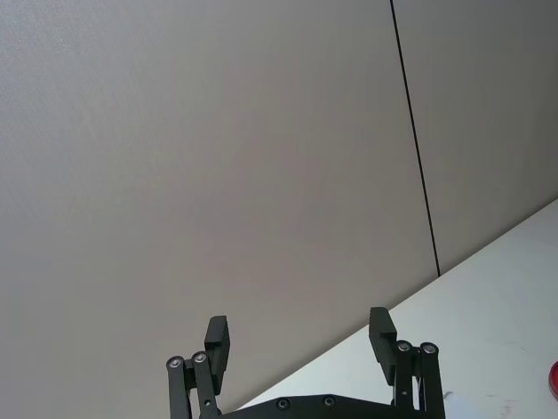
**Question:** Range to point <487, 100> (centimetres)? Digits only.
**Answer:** 55.2

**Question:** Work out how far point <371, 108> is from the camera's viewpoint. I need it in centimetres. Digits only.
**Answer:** 45.1

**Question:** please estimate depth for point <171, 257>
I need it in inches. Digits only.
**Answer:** 14.5

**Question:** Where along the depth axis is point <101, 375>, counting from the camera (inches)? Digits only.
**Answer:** 14.0

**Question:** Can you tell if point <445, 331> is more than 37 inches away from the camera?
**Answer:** no

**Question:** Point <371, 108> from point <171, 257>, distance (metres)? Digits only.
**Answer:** 0.307

